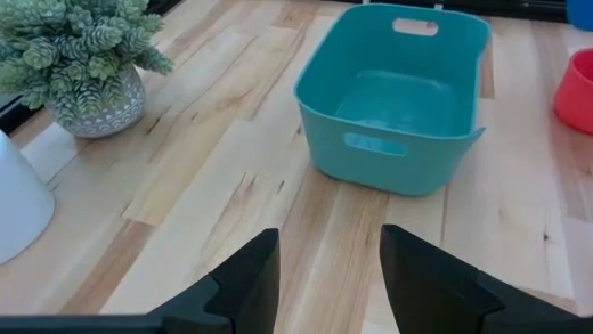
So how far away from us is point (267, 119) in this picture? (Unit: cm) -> 40 cm
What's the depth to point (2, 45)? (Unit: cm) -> 30 cm
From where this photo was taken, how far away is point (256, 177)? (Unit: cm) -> 34 cm
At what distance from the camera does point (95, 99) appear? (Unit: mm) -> 322 mm
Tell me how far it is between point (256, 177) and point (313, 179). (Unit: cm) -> 5 cm
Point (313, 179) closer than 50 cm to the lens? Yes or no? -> yes
